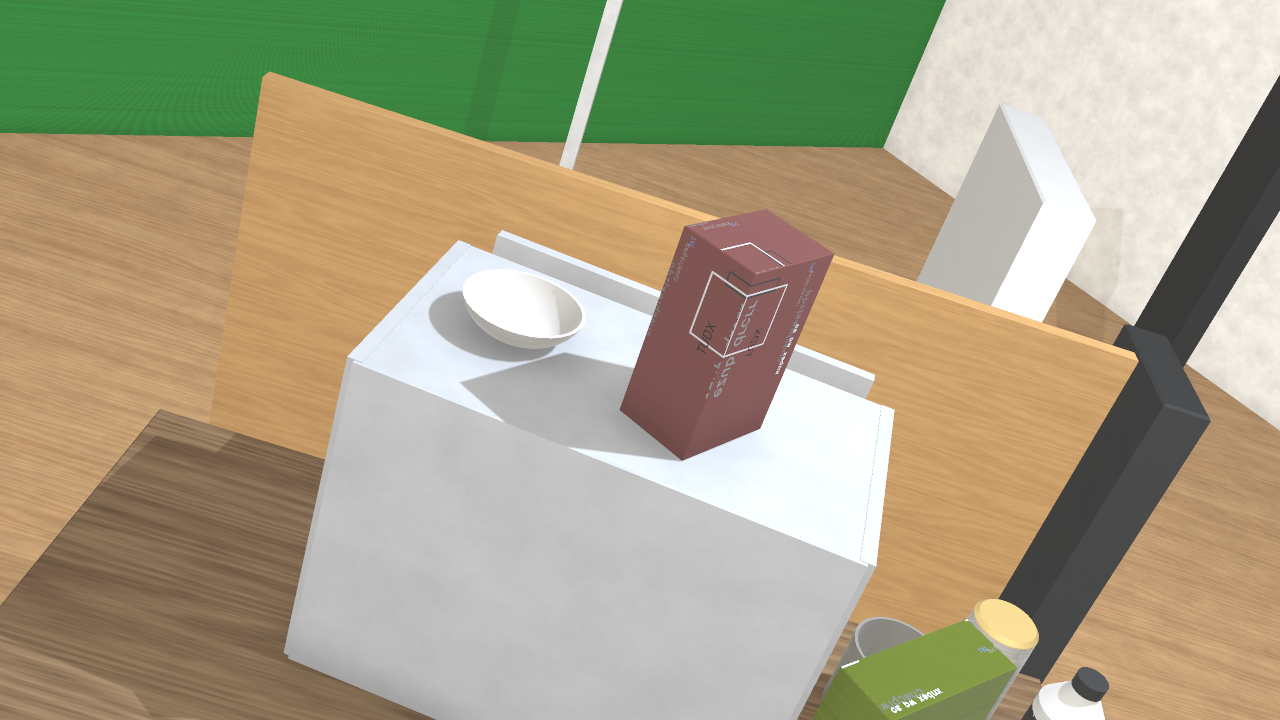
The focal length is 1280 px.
Does the spot at pixel (429, 363) lie beyond 1400 millimeters of the camera?
(A) Yes
(B) No
-> (B) No
Now find how far the spot at pixel (1160, 483) is from the bowl at (522, 308).
(A) 652 millimeters
(B) 2879 millimeters
(C) 1370 millimeters
-> (C) 1370 millimeters
How much extra depth does the bowl at (522, 308) have over the box at (724, 330)?
(A) 90 millimeters
(B) 162 millimeters
-> (B) 162 millimeters
What's the depth of the spot at pixel (1160, 483) in this frame?
(A) 1310 millimeters
(B) 3192 millimeters
(C) 2045 millimeters
(D) 4984 millimeters
-> (C) 2045 millimeters
The spot at pixel (349, 681) further away than the spot at pixel (48, 283)?
(A) Yes
(B) No
-> (B) No
At what distance from the camera does the spot at pixel (438, 683) appear?
(A) 1997 millimeters
(B) 1063 millimeters
(C) 301 millimeters
(D) 566 millimeters
-> (B) 1063 millimeters
How far away from the viewer does the spot at pixel (154, 605) sit?
(A) 2247 millimeters
(B) 1095 millimeters
(C) 4609 millimeters
-> (B) 1095 millimeters
